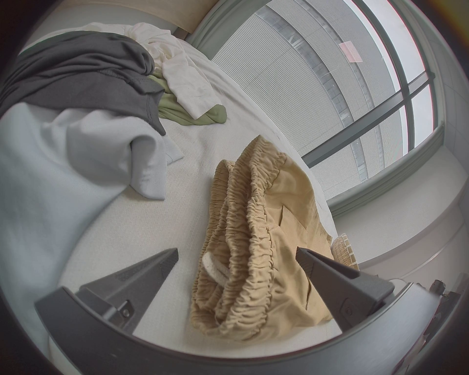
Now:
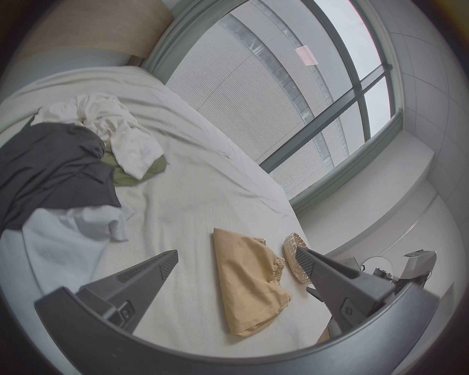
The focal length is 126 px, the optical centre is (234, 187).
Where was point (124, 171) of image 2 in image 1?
[176, 100]
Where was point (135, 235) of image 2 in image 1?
[180, 194]
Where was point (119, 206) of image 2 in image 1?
[161, 131]
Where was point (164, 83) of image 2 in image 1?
[209, 59]
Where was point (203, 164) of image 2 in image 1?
[261, 134]
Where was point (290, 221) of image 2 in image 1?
[331, 222]
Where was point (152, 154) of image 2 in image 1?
[212, 97]
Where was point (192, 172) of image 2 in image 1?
[253, 137]
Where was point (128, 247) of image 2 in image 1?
[162, 213]
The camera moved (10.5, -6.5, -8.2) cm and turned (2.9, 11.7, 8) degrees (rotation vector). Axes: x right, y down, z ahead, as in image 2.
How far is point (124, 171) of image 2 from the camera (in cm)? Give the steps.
Match in image 1: (176, 100)
Lens distortion: too large to triangulate
Depth by eye: about 20.7 cm
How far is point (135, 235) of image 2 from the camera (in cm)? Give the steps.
Match in image 1: (180, 194)
Lens distortion: too large to triangulate
Depth by eye: about 18.0 cm
